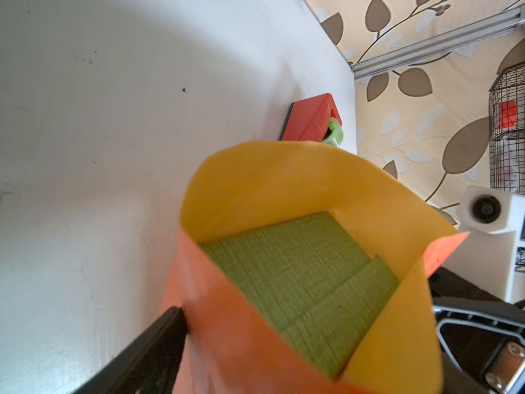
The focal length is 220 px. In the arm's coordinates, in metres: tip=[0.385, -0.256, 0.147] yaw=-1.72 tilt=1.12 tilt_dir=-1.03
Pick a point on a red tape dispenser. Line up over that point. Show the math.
Red tape dispenser: pixel (308, 117)
Spot straight below the gripper: (133, 286)
Offset right in the picture: about 0.179 m
Offset up in the picture: about 0.182 m
Picture right, in the arm's axes = (cos(yaw), sin(yaw)) = (cos(-1.72), sin(-1.72)) = (-0.149, -0.989)
Picture up, in the arm's axes = (-sin(yaw), cos(yaw)) = (0.989, -0.149)
Move = offset right * picture right + offset up * picture up = 0.179 * (-0.149, -0.989) + 0.182 * (0.989, -0.149) = (0.153, -0.204) m
Goal = tip + move = (0.385, -0.256) + (0.153, -0.204) = (0.538, -0.460) m
Distance to move = sqrt(0.153^2 + (-0.204)^2) = 0.255 m
Lined up before moving (within 0.02 m)? 0.255 >= 0.02, so no
